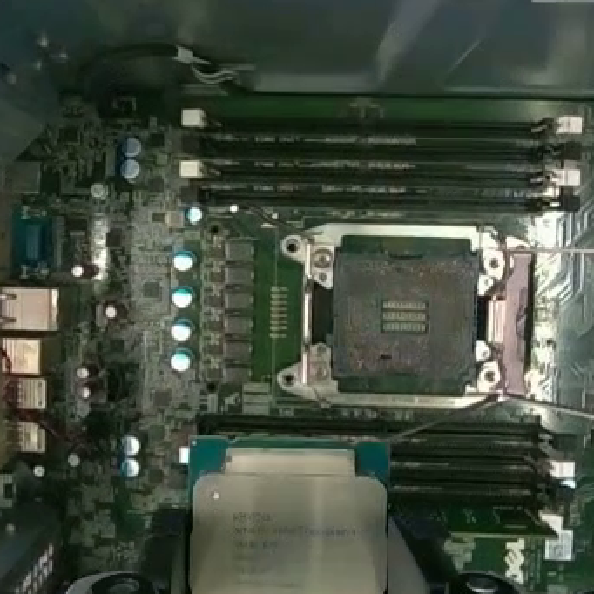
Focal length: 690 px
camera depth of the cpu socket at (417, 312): 28.6 centimetres
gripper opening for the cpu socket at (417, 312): 9.3 centimetres
